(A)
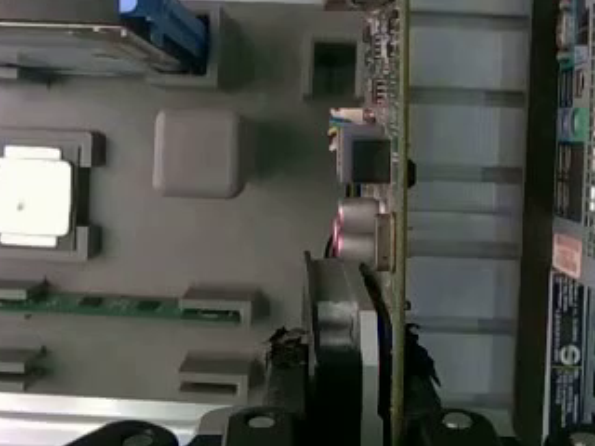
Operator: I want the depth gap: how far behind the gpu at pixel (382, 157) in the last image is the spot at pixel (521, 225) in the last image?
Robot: approximately 9.4 in
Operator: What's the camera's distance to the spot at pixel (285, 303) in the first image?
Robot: approximately 15.2 in
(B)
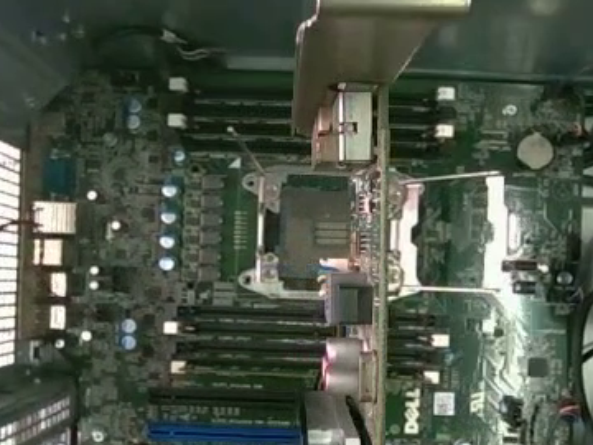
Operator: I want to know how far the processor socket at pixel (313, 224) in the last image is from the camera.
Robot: approximately 14.6 in
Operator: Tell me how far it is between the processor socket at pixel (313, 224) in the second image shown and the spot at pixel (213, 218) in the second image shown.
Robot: approximately 2.2 in
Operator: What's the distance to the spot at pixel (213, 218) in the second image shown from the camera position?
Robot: approximately 14.6 in
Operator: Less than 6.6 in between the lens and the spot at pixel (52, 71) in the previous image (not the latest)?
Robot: no
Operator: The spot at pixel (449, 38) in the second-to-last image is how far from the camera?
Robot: approximately 14.6 in
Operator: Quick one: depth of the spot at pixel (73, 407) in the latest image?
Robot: approximately 14.2 in
